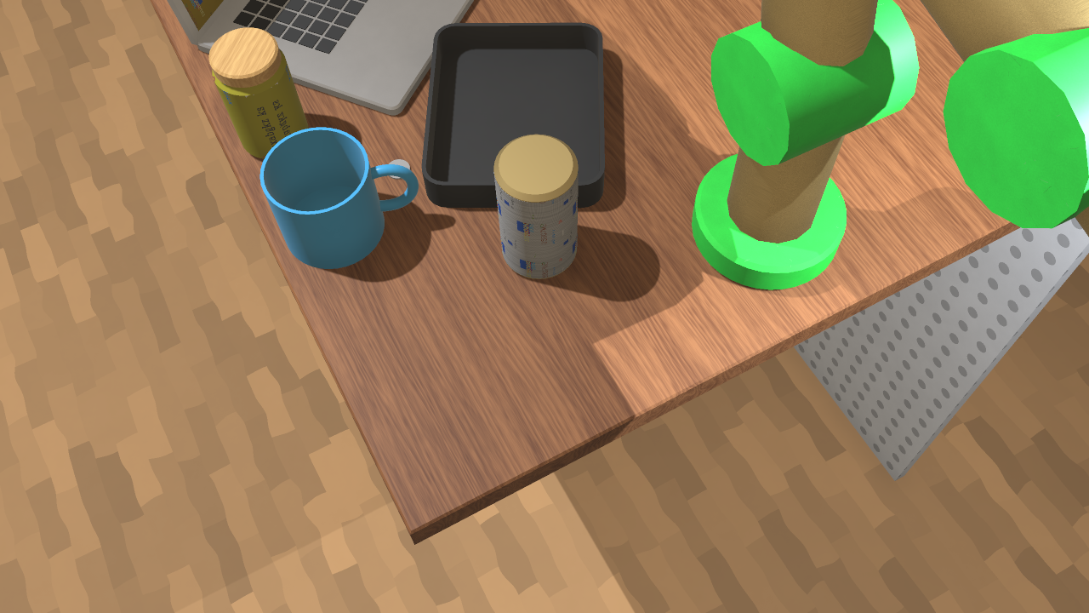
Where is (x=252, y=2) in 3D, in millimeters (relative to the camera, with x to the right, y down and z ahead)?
(-298, -310, 1033)

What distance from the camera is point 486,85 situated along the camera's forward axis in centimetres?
98.5

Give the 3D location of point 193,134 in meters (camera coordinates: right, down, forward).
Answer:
(-0.722, -0.354, 2.083)

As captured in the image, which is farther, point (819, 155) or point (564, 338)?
point (564, 338)

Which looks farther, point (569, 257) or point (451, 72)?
point (451, 72)

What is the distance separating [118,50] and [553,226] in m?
1.75

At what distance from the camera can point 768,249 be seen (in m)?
0.85

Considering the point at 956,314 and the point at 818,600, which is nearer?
the point at 956,314

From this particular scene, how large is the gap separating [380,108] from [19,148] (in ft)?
4.74

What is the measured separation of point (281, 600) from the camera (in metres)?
1.61

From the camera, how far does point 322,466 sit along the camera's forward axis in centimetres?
172.0

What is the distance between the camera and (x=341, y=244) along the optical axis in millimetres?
860

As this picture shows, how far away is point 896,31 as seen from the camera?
689mm

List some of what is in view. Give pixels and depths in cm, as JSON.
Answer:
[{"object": "tray", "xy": [510, 102], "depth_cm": 97.4}, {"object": "mug", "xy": [322, 184], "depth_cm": 92.1}]

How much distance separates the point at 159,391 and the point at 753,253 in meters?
1.29

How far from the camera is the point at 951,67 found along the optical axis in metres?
0.99

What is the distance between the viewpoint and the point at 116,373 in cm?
181.4

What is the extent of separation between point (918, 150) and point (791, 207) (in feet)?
0.70
